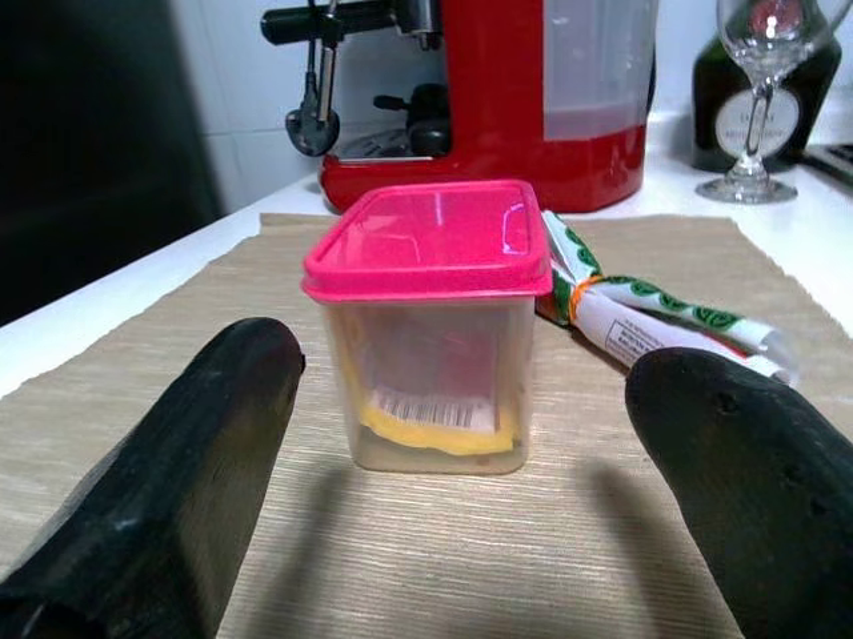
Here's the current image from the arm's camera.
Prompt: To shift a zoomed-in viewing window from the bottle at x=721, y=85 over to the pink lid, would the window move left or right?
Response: left

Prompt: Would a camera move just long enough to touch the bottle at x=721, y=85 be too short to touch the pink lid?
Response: no

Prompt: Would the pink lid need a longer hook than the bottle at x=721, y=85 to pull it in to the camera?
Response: no

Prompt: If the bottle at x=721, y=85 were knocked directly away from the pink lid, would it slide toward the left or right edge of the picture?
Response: right

